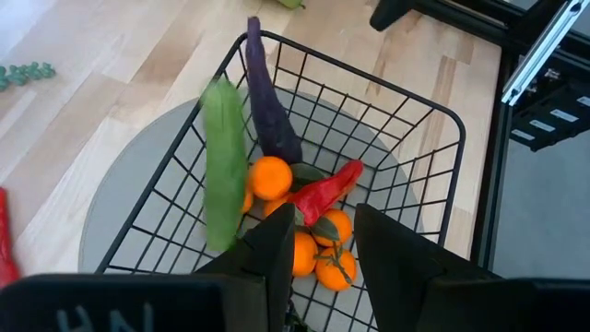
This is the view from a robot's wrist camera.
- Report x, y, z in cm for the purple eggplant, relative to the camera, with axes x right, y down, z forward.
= (-1.9, -2.9, 32.7)
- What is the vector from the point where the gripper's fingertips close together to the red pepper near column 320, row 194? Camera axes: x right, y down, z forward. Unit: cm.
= (1.3, 0.7, 19.4)
